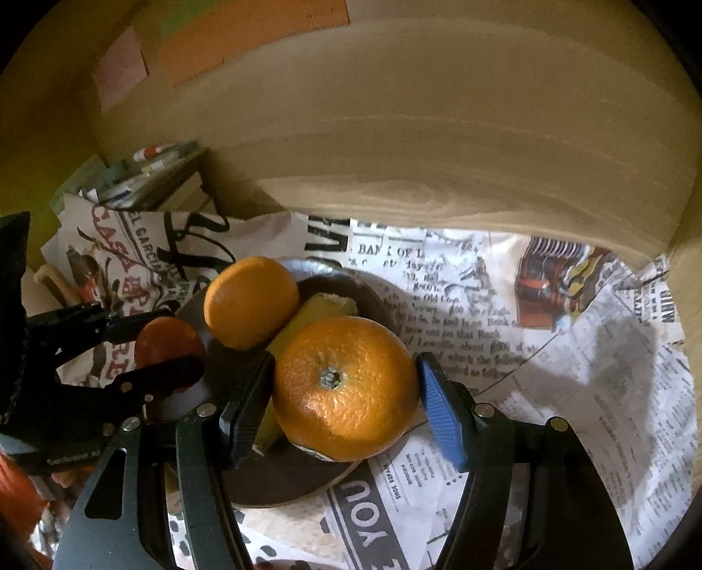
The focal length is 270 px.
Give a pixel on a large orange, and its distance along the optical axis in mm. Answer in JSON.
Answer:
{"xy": [345, 388], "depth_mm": 90}

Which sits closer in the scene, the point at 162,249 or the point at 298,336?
the point at 298,336

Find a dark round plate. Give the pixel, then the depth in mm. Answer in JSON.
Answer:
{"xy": [280, 487], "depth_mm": 119}

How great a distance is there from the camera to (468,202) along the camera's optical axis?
20.2cm

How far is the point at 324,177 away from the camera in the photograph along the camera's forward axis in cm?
23.4

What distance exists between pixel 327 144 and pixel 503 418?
0.737 ft

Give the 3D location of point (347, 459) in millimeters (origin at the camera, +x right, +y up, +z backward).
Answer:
(2, -65, -90)

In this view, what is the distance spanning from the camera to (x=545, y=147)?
136 mm

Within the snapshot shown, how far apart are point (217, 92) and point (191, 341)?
22.4 centimetres

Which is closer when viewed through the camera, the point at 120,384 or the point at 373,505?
the point at 120,384

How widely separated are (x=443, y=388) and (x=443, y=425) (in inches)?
0.53

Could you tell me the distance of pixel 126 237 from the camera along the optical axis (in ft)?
0.666

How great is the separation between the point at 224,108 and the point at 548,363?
1.158 ft

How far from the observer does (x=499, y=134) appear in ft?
0.485

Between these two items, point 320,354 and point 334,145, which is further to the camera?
point 334,145

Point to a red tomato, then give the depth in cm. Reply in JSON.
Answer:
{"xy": [168, 340], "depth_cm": 13.9}

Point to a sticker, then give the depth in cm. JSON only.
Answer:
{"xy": [313, 453], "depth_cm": 9.5}

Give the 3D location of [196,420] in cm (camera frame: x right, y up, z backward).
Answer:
(-4.4, -3.9, -6.7)

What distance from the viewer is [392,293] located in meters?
0.227

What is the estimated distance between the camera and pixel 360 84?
0.515ft

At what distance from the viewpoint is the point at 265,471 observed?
5.11 inches
